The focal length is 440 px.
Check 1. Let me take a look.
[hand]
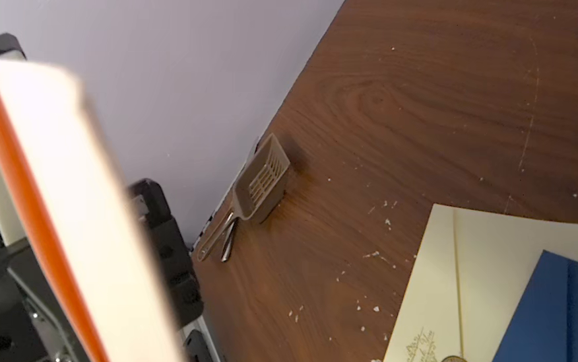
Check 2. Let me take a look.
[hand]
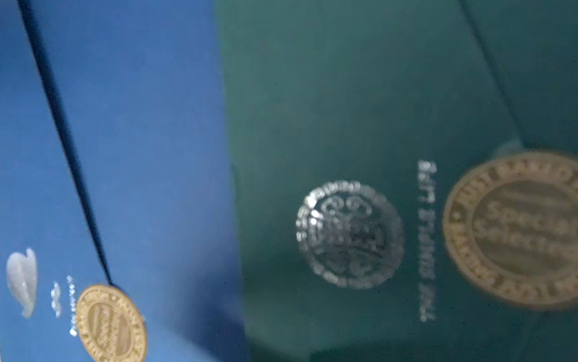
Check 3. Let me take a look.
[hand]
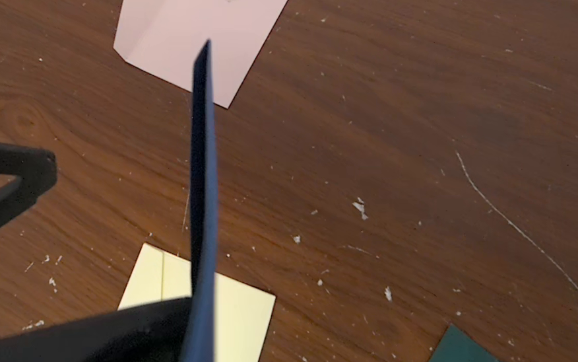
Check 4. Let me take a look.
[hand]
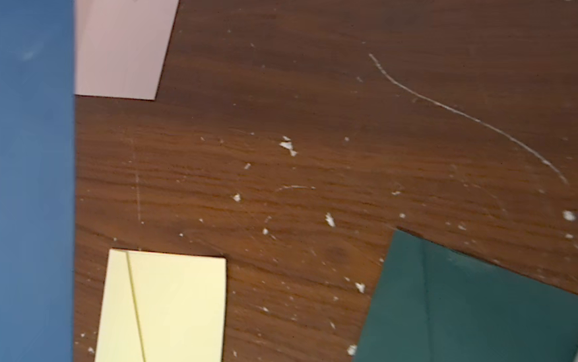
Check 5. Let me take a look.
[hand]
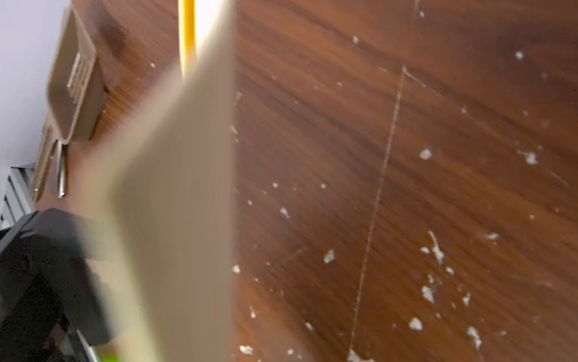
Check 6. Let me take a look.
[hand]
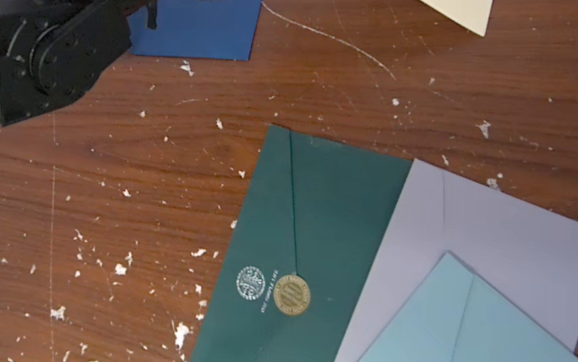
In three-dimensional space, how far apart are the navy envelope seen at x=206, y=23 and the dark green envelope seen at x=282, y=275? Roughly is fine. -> approx. 24cm
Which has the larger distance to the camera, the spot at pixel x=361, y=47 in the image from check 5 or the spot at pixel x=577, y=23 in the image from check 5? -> the spot at pixel x=361, y=47 in the image from check 5
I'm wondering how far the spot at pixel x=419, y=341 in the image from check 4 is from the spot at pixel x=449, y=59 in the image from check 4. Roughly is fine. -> approx. 19cm
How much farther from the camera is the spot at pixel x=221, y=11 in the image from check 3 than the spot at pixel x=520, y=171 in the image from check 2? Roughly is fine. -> 36cm
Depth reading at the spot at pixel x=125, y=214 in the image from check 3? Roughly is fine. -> approx. 38cm
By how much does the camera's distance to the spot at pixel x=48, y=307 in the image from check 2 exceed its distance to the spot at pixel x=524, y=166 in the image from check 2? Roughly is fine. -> approx. 4cm
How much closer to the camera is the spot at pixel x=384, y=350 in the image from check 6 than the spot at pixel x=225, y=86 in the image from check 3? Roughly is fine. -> 11cm
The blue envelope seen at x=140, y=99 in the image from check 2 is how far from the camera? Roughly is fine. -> approx. 10cm
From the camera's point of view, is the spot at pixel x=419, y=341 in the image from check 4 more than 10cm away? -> yep
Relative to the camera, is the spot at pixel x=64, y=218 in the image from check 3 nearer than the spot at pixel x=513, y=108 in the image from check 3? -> yep
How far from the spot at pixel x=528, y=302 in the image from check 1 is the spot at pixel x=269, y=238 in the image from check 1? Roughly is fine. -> approx. 32cm
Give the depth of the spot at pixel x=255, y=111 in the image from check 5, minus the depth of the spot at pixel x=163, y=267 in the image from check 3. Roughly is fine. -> -9cm
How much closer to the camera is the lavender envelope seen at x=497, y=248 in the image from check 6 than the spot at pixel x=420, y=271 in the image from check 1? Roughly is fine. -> 10cm
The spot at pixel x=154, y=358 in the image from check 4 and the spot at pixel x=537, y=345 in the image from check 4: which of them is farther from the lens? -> the spot at pixel x=154, y=358 in the image from check 4
